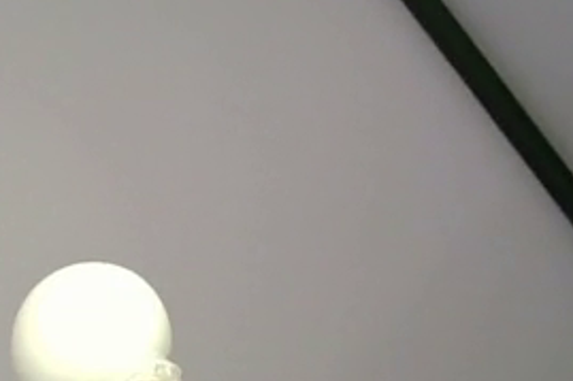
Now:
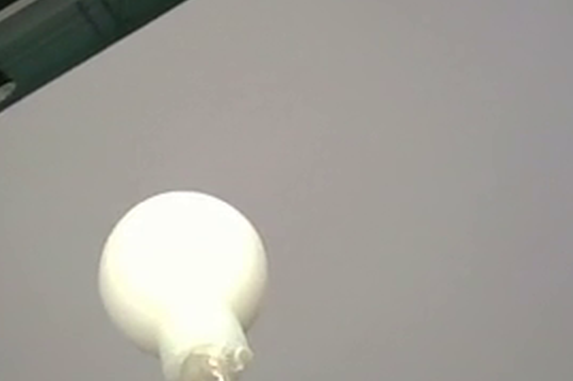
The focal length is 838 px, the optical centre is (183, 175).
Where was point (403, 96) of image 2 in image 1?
[62, 190]
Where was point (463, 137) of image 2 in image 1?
[124, 228]
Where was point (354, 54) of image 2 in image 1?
[8, 148]
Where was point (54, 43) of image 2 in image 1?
out of view
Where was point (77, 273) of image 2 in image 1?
out of view
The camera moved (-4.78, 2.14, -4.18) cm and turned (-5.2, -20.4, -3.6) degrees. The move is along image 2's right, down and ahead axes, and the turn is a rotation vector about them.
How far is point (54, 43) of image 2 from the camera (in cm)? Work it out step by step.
In image 1: out of view, so can't triangulate
Estimated depth ≈ 374.8 cm
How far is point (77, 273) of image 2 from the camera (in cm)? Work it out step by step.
In image 1: out of view, so can't triangulate
Estimated depth ≈ 78.7 cm
